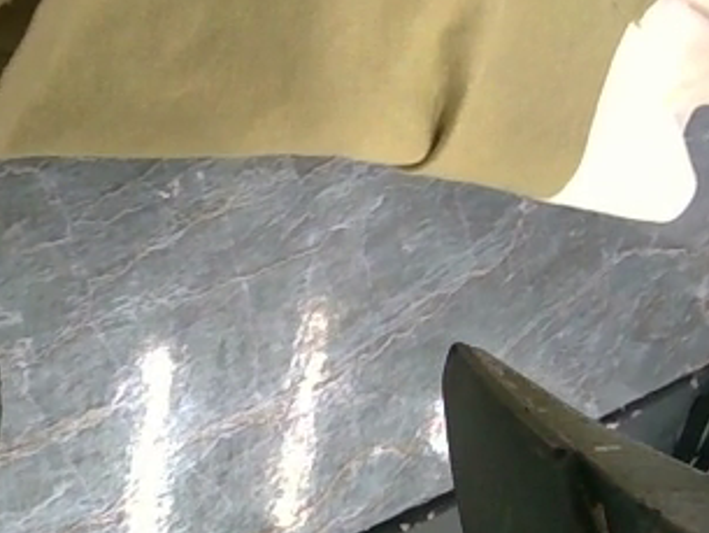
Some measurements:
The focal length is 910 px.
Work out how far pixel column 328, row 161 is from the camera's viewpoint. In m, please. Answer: Roughly 0.194 m.
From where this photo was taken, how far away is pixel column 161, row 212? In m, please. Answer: About 0.168 m from the camera.
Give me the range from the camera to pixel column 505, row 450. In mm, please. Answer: That's 121 mm.
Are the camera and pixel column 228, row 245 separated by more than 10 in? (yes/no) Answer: No
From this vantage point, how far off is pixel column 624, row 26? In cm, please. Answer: About 22.6 cm from the camera.
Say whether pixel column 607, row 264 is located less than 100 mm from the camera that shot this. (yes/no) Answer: No
